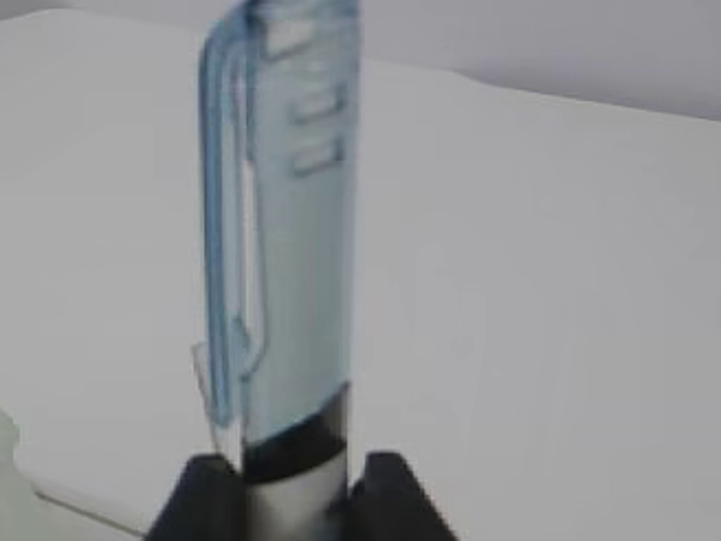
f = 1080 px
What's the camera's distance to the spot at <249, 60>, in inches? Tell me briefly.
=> The depth is 3.9 in.
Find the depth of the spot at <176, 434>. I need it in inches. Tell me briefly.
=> Around 15.8 in.
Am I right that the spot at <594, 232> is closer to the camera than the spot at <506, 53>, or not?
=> Yep.
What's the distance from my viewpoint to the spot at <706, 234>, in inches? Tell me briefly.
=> Close to 23.8 in.
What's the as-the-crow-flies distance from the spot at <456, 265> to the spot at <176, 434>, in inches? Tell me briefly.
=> Close to 7.9 in.
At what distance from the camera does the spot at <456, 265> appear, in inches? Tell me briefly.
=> Maybe 21.7 in.
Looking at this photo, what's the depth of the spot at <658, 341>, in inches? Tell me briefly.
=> Looks like 19.3 in.
